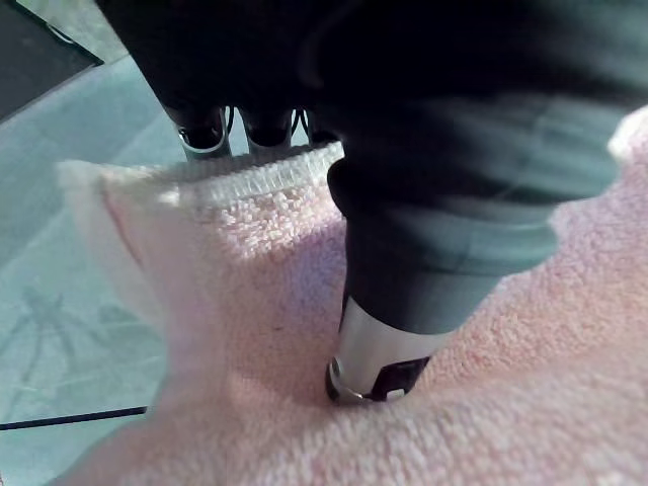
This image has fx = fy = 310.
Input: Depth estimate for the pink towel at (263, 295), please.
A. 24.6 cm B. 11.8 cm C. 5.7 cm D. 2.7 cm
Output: B
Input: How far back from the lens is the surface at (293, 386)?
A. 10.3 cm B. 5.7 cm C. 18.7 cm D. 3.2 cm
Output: A
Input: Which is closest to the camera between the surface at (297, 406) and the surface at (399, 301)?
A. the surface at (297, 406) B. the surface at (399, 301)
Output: B
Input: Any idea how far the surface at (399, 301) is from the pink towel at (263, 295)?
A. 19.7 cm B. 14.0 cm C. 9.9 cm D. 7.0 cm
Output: D
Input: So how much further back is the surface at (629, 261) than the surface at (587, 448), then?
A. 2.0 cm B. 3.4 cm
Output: B
